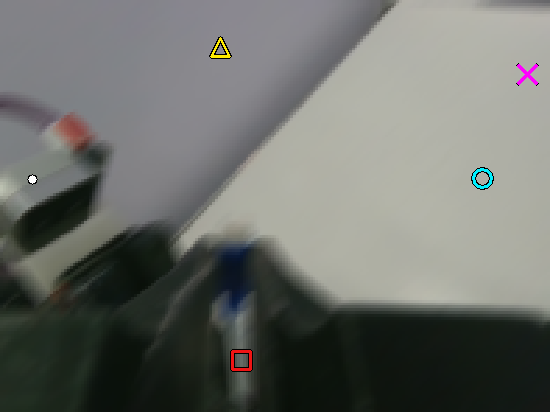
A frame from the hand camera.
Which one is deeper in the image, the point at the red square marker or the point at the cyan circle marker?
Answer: The point at the cyan circle marker.
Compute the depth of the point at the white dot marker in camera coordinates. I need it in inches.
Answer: 6.0 inches.
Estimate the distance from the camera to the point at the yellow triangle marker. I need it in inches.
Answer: 24.4 inches.
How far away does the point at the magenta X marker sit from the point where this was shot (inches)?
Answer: 19.1 inches.
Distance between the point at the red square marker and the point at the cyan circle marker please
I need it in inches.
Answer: 15.2 inches.
